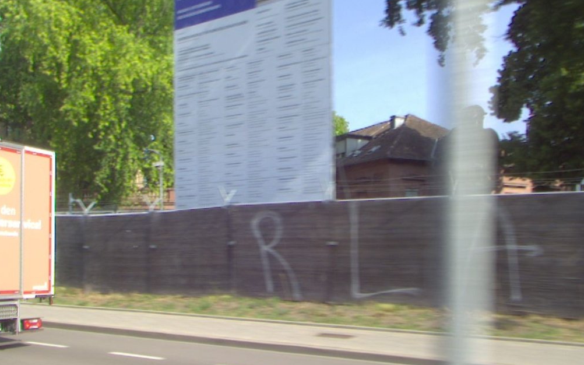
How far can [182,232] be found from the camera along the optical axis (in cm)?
1382

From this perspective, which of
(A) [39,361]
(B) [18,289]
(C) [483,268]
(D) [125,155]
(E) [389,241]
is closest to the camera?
(C) [483,268]

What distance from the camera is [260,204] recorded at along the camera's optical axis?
41.8 ft

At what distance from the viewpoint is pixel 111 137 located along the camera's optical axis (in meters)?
30.0

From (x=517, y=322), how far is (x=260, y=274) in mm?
5437

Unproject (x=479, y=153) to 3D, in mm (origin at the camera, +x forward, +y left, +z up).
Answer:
(2441, -774, 109)

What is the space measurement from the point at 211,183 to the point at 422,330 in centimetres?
821

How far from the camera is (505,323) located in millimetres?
9435

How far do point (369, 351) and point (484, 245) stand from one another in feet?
19.4

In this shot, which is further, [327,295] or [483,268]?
[327,295]

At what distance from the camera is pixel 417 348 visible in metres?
8.24

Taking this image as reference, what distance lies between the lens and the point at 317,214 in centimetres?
1206

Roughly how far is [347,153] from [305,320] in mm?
32597

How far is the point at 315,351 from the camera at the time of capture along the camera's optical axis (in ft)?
27.1

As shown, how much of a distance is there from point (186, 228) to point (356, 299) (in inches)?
182

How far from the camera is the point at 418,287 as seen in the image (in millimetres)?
10899

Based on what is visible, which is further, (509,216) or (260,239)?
(260,239)

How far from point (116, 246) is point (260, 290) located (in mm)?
4581

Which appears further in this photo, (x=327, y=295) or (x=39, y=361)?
(x=327, y=295)

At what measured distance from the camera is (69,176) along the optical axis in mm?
8800

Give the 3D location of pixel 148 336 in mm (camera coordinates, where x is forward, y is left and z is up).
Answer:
(9842, 2548, -2610)

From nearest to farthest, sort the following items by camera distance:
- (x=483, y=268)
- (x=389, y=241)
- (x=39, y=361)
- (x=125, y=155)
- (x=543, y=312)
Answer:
(x=483, y=268)
(x=39, y=361)
(x=543, y=312)
(x=389, y=241)
(x=125, y=155)

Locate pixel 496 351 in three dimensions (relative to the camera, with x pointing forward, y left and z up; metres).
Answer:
(7.84, -2.82, -2.25)
